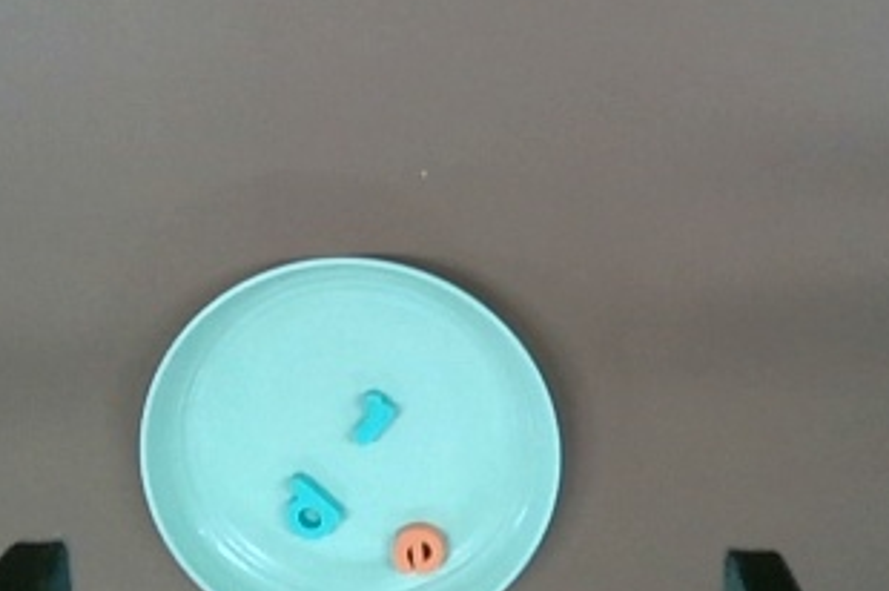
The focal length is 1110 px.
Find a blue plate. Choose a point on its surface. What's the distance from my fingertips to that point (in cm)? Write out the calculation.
Where the fingertips would meet: at (406, 575), depth ≈ 16.4 cm
Blue plate: at (342, 403), depth ≈ 54.0 cm
Forward = object depth - fingertip depth = 54.0 - 16.4 = 37.6 cm
Right of the fingertips ≈ -5.6 cm
Down from the fingertips ≈ 5.3 cm
Straight-line distance = √(forward² + right² + down²) = √(37.6² + (-5.6)² + 5.3²) = 38.4 cm
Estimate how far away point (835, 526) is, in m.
0.552
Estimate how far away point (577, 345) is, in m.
0.537
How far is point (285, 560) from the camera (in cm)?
55.3
